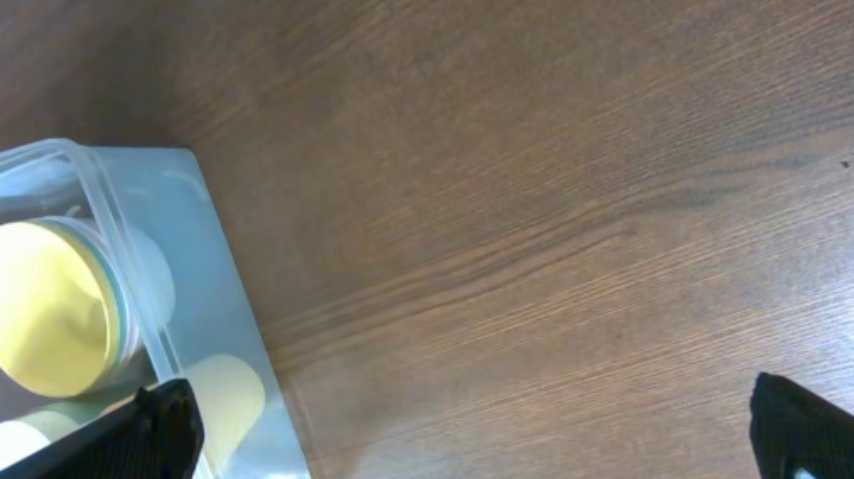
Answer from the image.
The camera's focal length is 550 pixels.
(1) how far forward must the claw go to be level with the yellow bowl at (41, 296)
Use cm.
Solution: 22.7
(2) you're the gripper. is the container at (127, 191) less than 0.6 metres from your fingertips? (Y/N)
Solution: Y.
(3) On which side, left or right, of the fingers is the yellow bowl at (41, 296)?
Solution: left
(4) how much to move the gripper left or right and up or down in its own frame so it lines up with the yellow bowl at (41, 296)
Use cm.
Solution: left 27.9 / down 12.9
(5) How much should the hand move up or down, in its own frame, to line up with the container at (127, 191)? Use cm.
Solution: down 4.9
